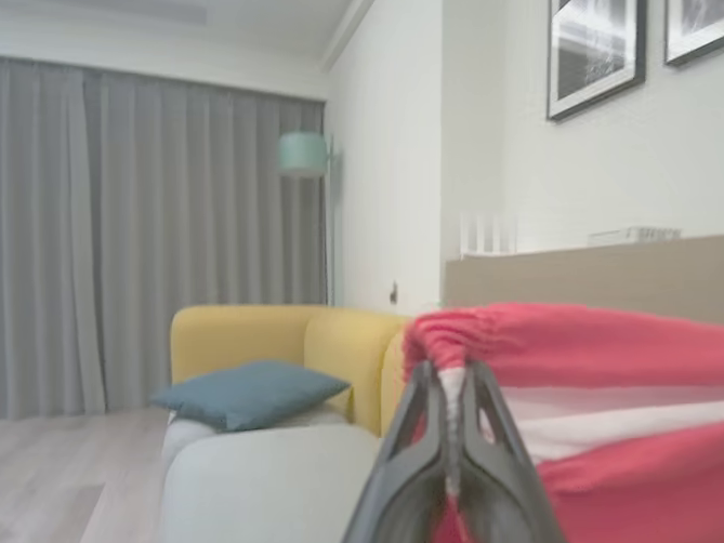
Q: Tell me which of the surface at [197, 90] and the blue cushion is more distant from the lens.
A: Probably the surface at [197, 90].
